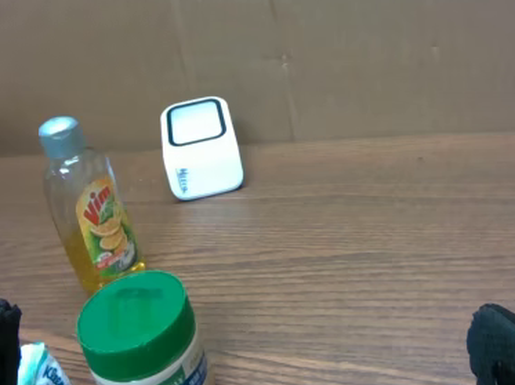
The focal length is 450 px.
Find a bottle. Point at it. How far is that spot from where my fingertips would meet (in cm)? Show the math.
Where the fingertips would meet: pixel (254, 325), depth ≈ 9.5 cm
Bottle: pixel (89, 213), depth ≈ 36.9 cm
Ahead = object depth - fingertip depth = 36.9 - 9.5 = 27.4 cm
Right of the fingertips ≈ -13.7 cm
Down from the fingertips ≈ 0.9 cm
Distance = sqrt(ahead^2 + right^2 + down^2) = sqrt(27.4^2 + (-13.7)^2 + 0.9^2) = 30.6 cm
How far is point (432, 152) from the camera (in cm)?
55.0
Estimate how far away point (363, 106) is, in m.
0.603
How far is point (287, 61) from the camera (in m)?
0.605
